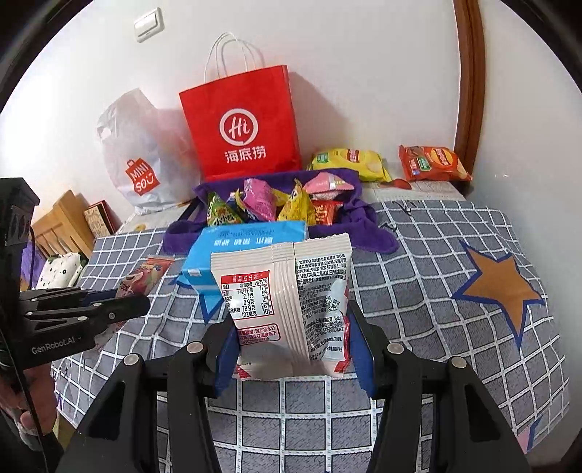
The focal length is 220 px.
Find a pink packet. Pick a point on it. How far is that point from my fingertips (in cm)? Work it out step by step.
Where the fingertips would meet: at (297, 309), depth ≈ 12.9 cm
Pink packet: at (259, 199), depth ≈ 35.5 cm
Forward = object depth − fingertip depth = 35.5 − 12.9 = 22.6 cm
Right of the fingertips ≈ -6.0 cm
Down from the fingertips ≈ -11.4 cm
Straight-line distance = √(forward² + right² + down²) = √(22.6² + (-6.0)² + (-11.4)²) = 26.0 cm
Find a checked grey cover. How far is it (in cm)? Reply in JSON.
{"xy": [291, 424], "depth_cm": 16.1}
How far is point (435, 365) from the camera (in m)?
0.065
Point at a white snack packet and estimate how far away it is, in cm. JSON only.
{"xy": [283, 293], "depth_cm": 9.3}
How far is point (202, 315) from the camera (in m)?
0.267
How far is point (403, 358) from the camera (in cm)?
6.8
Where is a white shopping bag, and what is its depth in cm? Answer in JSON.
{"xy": [148, 156], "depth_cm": 40.3}
